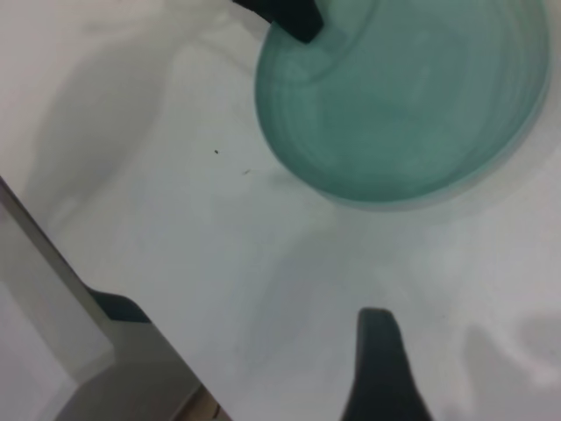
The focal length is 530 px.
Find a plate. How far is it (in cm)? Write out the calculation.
Position in the image: (403, 97)
Edges: (255, 101), (539, 101)
Apparent span = 539 − 255 = 284 px
Actual span ≈ 18.9 cm
Distance = focal length × actual span ÷ apparent span = 530 × 18.9 ÷ 284 = 35.3 cm
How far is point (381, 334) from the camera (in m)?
0.109
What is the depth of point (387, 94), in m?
0.370
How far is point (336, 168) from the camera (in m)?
0.371
